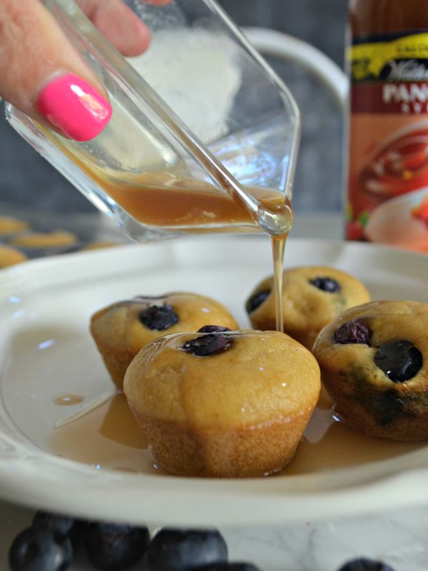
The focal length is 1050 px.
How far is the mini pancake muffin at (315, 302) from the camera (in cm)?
33.1
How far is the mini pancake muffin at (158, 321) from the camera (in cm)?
31.1
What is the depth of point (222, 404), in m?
0.251
